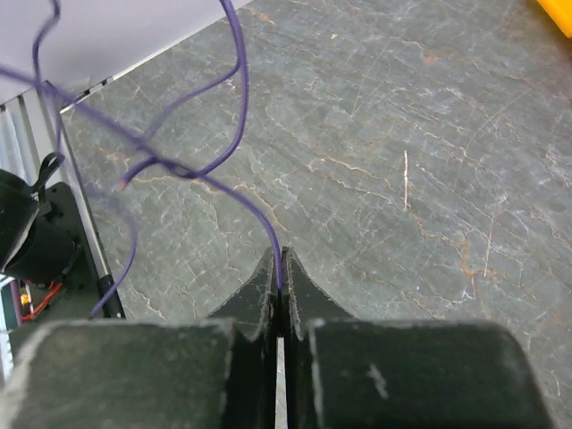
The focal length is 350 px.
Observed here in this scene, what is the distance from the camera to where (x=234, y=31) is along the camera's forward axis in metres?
0.494

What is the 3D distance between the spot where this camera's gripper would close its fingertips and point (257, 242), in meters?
0.205

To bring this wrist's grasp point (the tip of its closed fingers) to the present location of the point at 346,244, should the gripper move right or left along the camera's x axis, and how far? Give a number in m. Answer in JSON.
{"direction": "right", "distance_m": 0.061}

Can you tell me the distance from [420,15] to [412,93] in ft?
0.426

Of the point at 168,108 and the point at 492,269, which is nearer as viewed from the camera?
the point at 492,269

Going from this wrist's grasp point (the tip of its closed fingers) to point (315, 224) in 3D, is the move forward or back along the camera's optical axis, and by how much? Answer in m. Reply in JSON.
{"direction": "forward", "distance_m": 0.199}

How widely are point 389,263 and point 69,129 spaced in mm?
454

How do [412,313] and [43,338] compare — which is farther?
[412,313]

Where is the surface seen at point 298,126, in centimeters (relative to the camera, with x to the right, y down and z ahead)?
(1.6, -10.2, 40.4)

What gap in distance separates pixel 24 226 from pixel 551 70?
541 mm

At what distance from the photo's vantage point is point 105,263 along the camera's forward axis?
0.377 meters

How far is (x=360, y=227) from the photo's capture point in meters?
0.339

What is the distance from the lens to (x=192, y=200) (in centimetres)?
38.9

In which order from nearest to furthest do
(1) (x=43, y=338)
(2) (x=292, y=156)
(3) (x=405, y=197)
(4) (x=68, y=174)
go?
1. (1) (x=43, y=338)
2. (3) (x=405, y=197)
3. (2) (x=292, y=156)
4. (4) (x=68, y=174)

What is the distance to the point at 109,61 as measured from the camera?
0.548 metres

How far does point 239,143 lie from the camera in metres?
0.409

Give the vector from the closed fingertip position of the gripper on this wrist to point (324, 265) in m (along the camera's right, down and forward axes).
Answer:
(0.040, 0.030, 0.181)

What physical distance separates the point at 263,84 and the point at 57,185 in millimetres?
285

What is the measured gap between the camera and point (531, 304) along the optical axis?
28.3cm

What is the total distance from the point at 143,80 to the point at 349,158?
0.321 metres

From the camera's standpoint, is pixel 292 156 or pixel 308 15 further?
pixel 308 15

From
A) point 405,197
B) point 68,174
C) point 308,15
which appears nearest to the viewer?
point 405,197

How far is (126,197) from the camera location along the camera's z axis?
1.339ft

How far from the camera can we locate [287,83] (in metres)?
0.435

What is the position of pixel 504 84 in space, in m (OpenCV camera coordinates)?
(0.239, -0.142, 0.375)

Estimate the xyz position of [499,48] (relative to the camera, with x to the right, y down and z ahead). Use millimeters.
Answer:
(246, -191, 396)

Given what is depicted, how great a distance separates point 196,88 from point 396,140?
26.9cm
